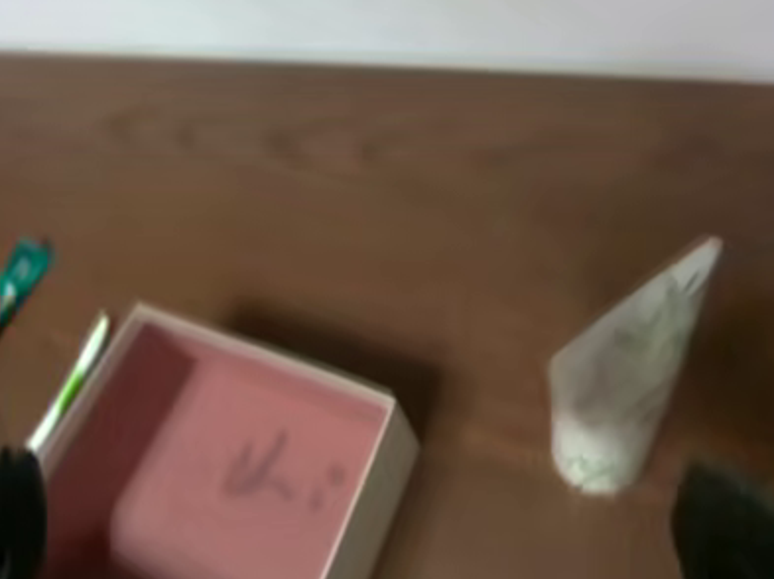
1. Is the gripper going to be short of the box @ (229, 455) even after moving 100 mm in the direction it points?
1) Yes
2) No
1) Yes
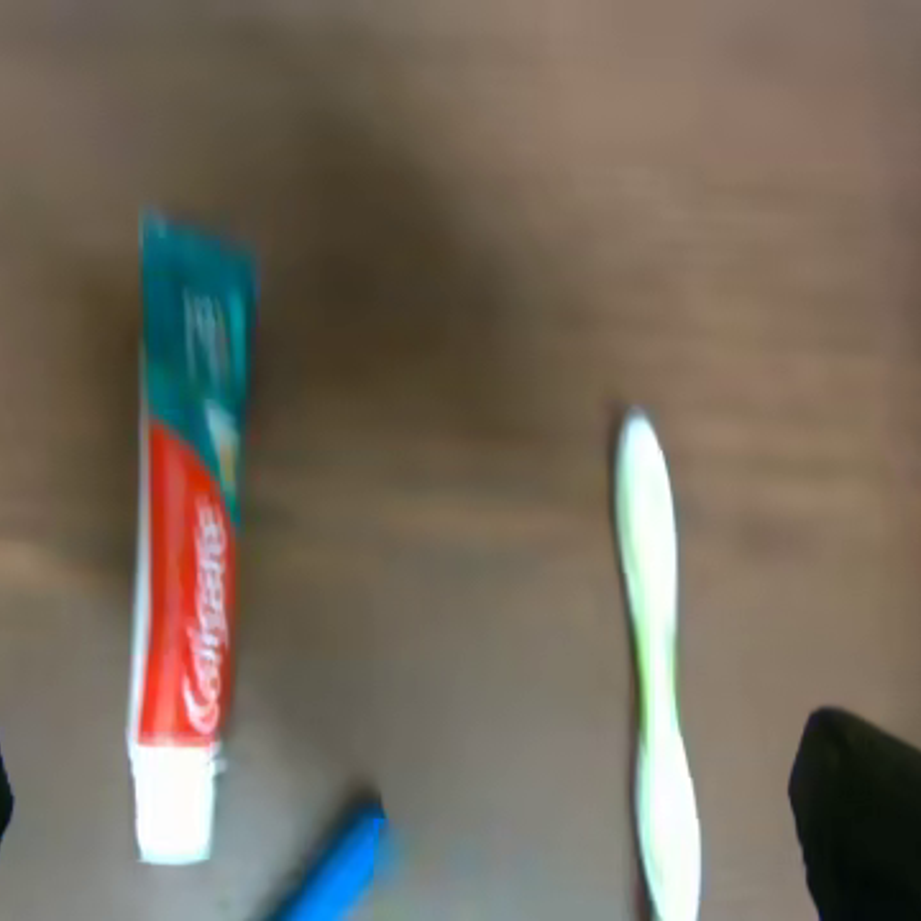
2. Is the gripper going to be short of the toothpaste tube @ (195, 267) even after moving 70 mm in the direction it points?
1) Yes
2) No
1) Yes
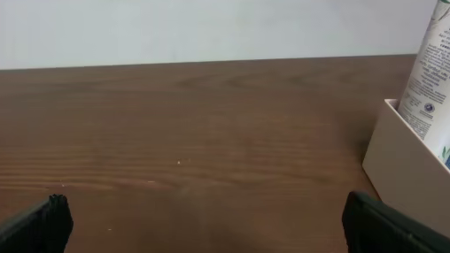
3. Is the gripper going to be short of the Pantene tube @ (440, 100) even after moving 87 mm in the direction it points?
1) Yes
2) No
1) Yes
